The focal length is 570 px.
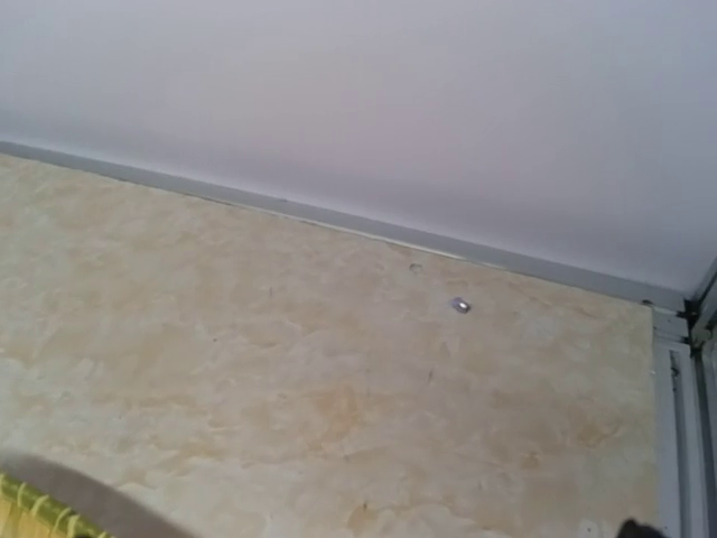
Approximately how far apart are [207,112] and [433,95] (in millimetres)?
210

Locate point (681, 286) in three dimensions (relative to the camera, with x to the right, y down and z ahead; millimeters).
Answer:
(296, 15, 472)

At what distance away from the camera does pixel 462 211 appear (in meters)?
0.50

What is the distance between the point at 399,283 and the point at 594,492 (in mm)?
212

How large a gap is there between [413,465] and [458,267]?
183 mm

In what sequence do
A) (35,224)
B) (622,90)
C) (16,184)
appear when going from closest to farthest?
(622,90) → (35,224) → (16,184)

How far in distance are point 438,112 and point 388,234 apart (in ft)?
0.39

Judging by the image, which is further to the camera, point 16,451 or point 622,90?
point 622,90

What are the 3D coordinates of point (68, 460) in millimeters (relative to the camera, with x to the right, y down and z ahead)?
(-179, 120, 329)

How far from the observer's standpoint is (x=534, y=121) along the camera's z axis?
42.1cm

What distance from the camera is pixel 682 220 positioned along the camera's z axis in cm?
43.1

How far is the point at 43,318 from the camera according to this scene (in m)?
0.41

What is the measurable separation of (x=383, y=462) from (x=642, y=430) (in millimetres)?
180

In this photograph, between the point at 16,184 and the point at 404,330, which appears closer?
the point at 404,330

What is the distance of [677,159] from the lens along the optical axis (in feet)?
1.31

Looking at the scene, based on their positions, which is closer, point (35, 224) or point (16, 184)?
point (35, 224)

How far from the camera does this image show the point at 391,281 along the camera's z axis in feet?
1.48

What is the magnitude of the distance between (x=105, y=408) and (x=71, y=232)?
0.20m

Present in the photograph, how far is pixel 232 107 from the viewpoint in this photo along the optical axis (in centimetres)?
49.6

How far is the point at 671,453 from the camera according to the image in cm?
34.7

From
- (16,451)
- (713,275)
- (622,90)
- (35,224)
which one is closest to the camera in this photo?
(16,451)

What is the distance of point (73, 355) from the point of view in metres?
0.39

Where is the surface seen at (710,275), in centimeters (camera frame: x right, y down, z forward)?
(31.1, 0.5, 44.8)
